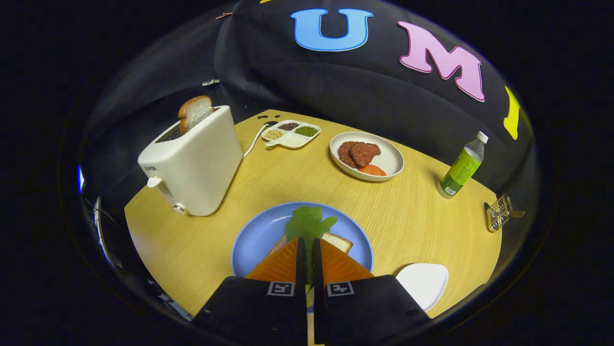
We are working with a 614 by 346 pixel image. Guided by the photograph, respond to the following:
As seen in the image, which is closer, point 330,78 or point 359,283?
point 359,283

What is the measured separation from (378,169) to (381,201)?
10.6cm

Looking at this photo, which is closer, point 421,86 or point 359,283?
point 359,283

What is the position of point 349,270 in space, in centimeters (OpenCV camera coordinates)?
(2.5, 6.9, 8.6)

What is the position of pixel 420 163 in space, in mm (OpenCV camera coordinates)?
(350, -58, 419)

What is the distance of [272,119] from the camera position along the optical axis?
0.589 metres

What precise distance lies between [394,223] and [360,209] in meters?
0.077

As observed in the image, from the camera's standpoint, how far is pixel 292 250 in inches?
4.50

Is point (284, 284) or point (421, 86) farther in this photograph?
point (421, 86)

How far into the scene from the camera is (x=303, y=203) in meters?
0.258

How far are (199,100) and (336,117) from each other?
1.722 ft

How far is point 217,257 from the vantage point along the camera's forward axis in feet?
0.640

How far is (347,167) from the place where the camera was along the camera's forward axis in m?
0.339

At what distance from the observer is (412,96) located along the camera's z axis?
0.388 meters

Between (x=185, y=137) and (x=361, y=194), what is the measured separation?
1.118ft

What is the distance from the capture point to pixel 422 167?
40.2 cm

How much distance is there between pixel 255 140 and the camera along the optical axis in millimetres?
444

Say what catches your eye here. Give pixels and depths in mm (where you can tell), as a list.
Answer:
- blue plate [259, 235]: 226 mm
- bread slice [338, 241]: 205 mm
- leafy greens [308, 223]
